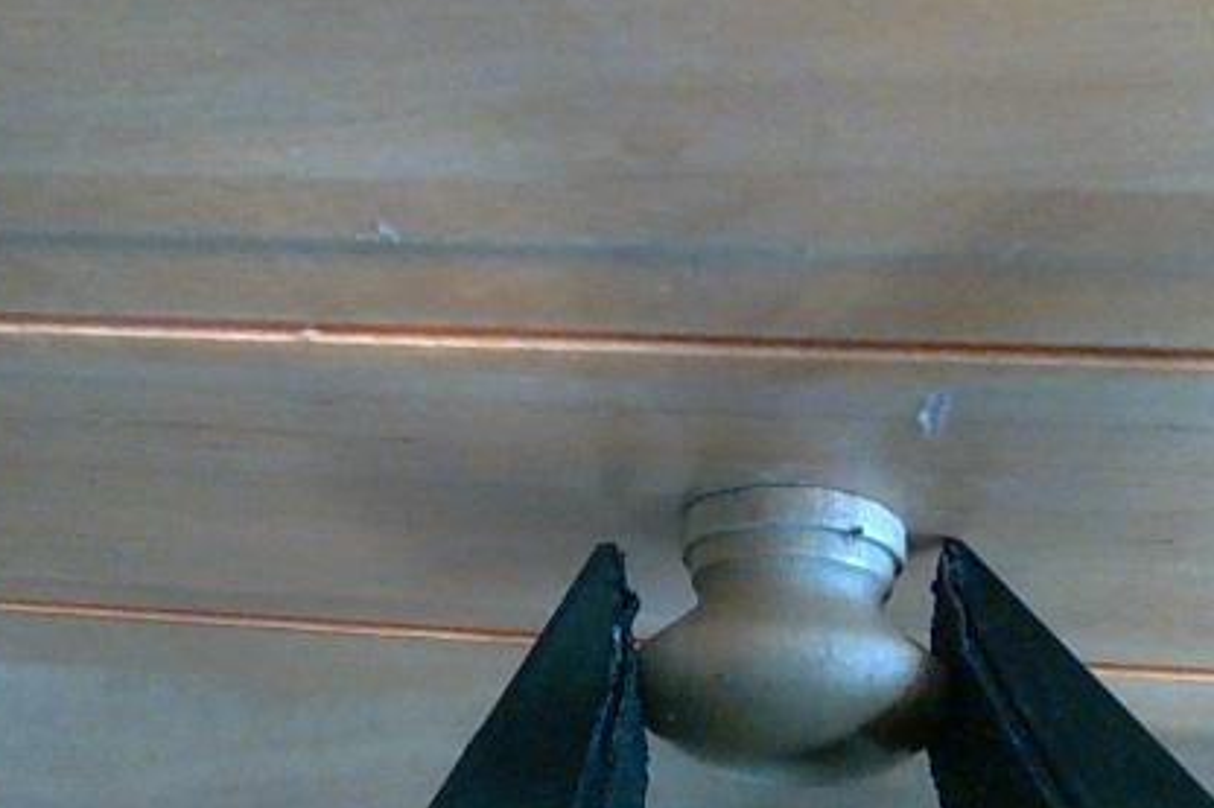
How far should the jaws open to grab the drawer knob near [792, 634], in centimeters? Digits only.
1.9

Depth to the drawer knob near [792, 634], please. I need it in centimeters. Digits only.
8.5

